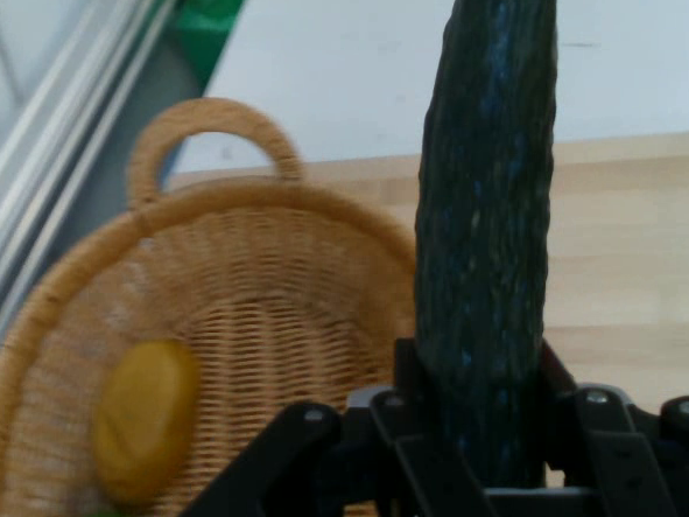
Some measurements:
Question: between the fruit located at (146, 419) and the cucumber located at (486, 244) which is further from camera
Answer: The fruit

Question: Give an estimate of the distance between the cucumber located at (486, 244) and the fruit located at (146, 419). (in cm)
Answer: About 27.6 cm

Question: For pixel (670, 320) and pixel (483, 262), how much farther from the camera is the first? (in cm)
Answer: About 27.3 cm

